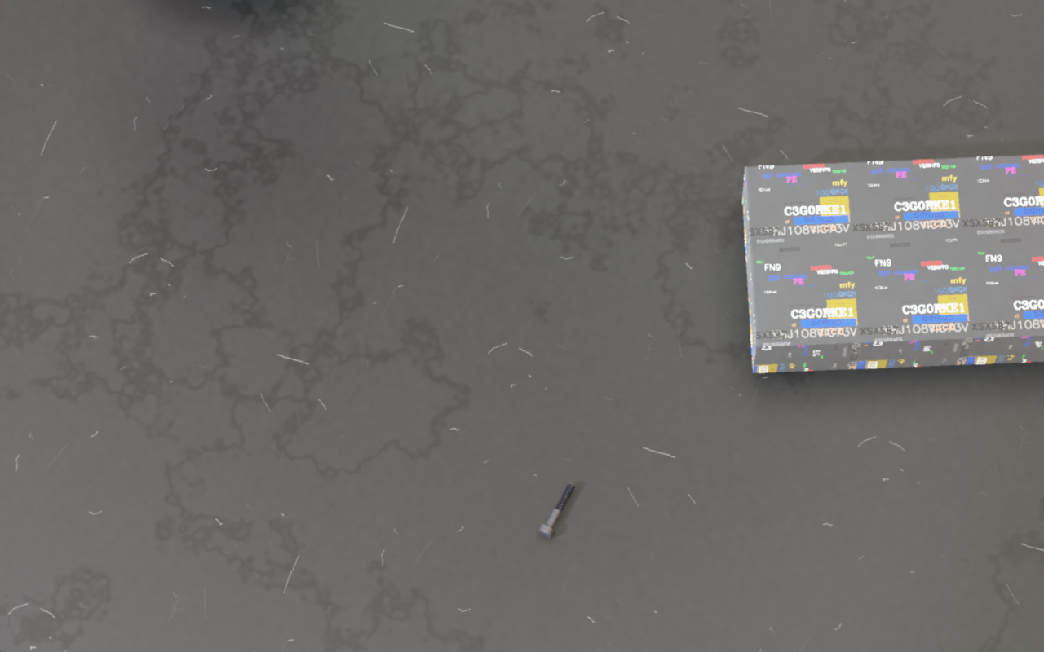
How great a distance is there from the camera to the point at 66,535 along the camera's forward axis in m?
1.377

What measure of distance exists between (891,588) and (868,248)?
0.515 ft

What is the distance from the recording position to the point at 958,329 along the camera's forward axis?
1.355m

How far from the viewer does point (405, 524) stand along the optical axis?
1.373 meters

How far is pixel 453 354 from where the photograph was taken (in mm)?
1401

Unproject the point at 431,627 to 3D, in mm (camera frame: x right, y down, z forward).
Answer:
(-42, 139, 1356)

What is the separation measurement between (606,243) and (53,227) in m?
0.268

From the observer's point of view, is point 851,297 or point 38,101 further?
point 38,101

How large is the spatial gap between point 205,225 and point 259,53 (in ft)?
0.308

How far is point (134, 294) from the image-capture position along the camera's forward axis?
1.416m

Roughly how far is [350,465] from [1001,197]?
0.329 meters

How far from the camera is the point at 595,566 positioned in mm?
1363

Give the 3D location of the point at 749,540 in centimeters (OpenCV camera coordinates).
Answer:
(10.5, 9.9, 136.5)

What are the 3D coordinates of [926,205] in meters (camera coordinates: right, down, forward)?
(0.188, -0.056, 1.377)

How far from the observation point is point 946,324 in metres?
1.356

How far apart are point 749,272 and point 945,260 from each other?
92 millimetres

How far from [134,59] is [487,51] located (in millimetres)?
174

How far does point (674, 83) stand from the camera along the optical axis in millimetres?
1444

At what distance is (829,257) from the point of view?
1.369 metres
